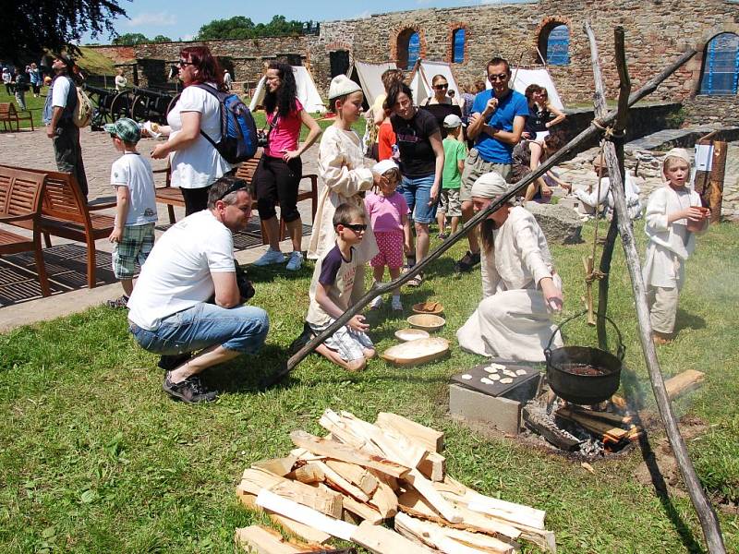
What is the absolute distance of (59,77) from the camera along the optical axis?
28.7 ft

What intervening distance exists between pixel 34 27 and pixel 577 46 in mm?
25557

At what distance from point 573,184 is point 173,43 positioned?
35.3m

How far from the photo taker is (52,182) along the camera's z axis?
21.5 feet

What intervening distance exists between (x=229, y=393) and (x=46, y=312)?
2.48 meters

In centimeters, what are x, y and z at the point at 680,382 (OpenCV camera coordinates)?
(217, 74, 447)

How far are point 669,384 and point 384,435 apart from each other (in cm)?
216

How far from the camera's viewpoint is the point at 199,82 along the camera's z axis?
19.5 ft

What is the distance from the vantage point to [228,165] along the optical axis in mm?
6195

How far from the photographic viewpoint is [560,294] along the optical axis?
430 cm

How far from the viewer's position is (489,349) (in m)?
5.07

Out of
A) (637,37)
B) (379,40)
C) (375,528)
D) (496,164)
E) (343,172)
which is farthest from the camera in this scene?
(379,40)

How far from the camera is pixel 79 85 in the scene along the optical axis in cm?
1423

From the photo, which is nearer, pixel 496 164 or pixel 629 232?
pixel 629 232

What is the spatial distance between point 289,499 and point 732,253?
692cm

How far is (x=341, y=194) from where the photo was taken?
5.70 metres

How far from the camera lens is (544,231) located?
848cm

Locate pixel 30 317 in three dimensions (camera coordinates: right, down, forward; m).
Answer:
(-3.06, 0.36, 5.77)

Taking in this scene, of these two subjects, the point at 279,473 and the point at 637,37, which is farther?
the point at 637,37

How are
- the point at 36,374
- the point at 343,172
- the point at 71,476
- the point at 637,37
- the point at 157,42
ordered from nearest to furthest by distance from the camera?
the point at 71,476 → the point at 36,374 → the point at 343,172 → the point at 637,37 → the point at 157,42

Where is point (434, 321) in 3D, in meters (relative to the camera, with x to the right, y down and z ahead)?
(0.58, 0.40, 5.68)

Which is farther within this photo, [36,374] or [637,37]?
[637,37]

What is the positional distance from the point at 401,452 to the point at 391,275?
2.89 metres
